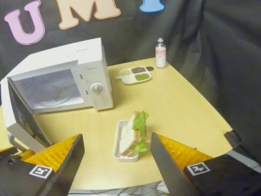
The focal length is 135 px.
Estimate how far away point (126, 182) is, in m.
0.271
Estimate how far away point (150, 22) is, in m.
0.738
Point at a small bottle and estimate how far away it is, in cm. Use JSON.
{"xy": [160, 53], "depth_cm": 71.1}
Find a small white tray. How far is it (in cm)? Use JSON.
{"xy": [116, 145], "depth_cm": 37.0}
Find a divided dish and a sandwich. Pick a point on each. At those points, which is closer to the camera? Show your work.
Divided dish: pixel (133, 74), depth ≈ 73.5 cm
Sandwich: pixel (134, 131), depth ≈ 30.6 cm
Compare the depths: 30.6 < 73.5
Closer: sandwich
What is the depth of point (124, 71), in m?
0.784
